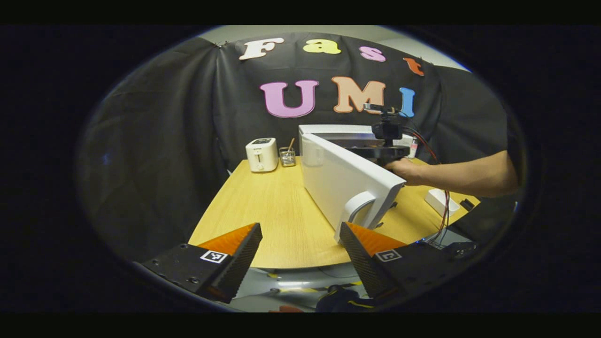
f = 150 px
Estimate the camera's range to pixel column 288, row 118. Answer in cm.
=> 76.6cm
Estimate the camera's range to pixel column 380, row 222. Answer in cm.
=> 35.2cm
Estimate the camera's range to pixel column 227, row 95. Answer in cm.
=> 65.1cm
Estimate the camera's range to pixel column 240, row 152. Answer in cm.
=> 84.0cm
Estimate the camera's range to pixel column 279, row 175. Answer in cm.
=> 65.7cm
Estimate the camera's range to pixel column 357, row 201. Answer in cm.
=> 19.5cm
